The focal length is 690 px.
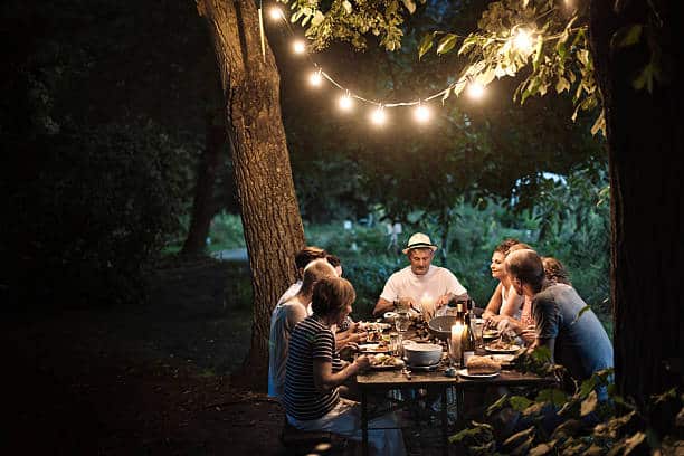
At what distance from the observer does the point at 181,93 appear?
16.8 m

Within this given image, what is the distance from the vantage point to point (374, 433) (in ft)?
14.4

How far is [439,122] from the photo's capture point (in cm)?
1122

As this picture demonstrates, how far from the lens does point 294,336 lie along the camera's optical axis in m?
4.27

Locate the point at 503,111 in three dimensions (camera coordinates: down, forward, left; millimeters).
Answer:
(-1708, 10148, -2362)

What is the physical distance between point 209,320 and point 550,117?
6.33m

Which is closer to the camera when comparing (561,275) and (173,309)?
(561,275)

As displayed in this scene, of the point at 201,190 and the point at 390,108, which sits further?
the point at 201,190

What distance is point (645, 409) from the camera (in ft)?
9.43

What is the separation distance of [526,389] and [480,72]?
2.27m

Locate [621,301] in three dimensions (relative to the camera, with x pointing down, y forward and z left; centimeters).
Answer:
(31, 293, -118)

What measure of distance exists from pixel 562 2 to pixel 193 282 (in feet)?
43.5

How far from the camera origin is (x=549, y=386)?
407 centimetres

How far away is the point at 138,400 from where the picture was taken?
7.08m

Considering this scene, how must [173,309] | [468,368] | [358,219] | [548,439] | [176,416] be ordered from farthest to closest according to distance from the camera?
[358,219] > [173,309] > [176,416] > [468,368] > [548,439]

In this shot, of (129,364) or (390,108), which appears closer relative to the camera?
(129,364)

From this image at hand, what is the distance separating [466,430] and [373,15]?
14.1ft

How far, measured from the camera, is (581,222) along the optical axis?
13.1 meters

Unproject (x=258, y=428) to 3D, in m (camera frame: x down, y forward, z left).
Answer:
(1.76, 6.08, 0.73)

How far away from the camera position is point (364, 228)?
91.7 feet

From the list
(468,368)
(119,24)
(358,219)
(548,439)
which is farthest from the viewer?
(358,219)

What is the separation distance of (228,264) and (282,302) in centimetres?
1386

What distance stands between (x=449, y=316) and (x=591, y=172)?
203 inches
